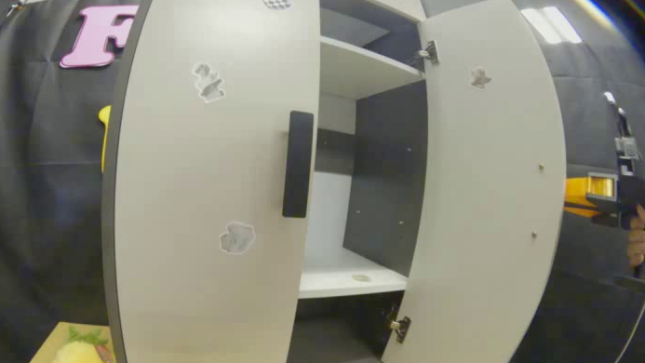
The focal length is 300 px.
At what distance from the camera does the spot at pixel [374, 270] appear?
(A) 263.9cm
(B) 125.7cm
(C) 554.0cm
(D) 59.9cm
D
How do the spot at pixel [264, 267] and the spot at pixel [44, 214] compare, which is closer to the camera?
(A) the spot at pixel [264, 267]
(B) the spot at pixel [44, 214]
A
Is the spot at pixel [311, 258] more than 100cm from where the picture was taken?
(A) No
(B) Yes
A
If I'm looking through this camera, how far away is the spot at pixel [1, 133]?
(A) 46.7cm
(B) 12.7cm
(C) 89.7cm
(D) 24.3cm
A
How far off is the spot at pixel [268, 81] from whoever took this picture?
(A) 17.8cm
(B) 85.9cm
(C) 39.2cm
C
